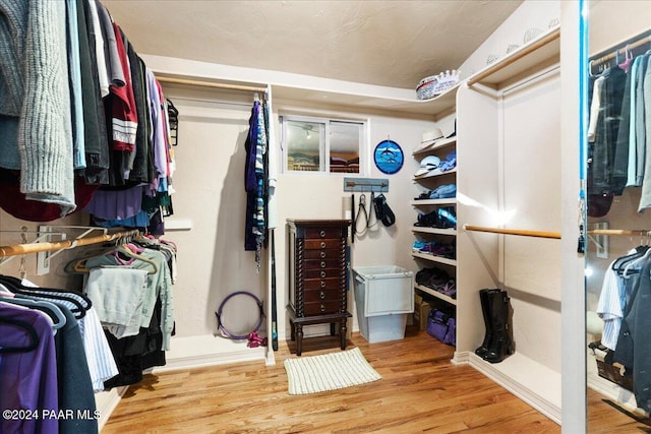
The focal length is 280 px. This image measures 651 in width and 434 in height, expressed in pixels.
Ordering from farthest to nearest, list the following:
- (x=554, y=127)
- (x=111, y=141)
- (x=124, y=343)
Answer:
(x=554, y=127)
(x=124, y=343)
(x=111, y=141)

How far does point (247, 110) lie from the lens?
2533mm

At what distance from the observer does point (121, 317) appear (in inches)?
51.9

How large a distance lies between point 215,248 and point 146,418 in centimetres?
124

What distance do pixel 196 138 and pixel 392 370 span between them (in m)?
2.45

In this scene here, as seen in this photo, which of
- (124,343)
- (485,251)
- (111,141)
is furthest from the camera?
(485,251)

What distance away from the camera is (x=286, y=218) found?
2641 millimetres

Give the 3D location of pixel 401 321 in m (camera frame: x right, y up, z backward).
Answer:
(0.70, -0.97, -2.58)

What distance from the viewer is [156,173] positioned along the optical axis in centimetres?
146

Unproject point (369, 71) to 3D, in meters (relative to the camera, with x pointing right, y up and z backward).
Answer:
(0.41, 1.35, -2.60)

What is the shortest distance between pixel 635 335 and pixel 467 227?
1.11m

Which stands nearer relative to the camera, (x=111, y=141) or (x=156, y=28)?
(x=111, y=141)

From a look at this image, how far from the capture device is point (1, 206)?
2.93 ft

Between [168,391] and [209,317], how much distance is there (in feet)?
2.28

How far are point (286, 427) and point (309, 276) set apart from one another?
1006 mm

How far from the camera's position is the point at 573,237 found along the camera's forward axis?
1.08 metres

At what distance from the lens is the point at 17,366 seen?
640mm

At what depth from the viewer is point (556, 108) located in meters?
1.92

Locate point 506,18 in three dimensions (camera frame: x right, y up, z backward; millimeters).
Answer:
(1419, 1559, -2201)

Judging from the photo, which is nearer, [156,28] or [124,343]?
[124,343]

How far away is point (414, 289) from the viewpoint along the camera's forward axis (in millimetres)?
2801

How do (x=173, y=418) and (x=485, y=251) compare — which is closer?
(x=173, y=418)

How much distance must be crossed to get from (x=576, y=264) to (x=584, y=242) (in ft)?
0.30
